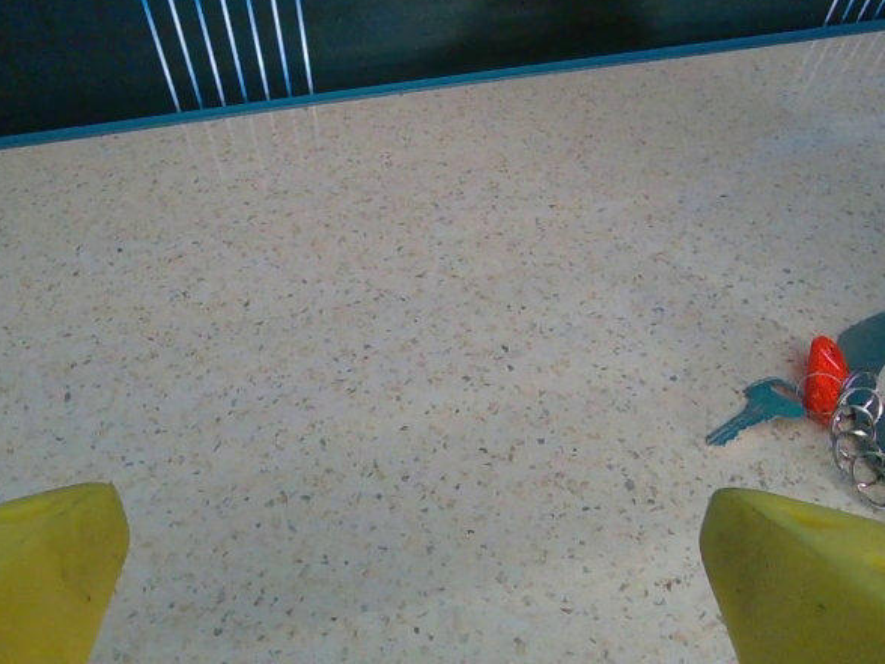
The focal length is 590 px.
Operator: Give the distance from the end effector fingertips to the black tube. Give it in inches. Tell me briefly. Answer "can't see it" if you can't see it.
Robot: can't see it
Operator: Please estimate the fingertips' distance from the red tag. Give it in inches. Tell me briefly. Answer "can't see it" if you can't see it.
Robot: Close to 9.8 inches.
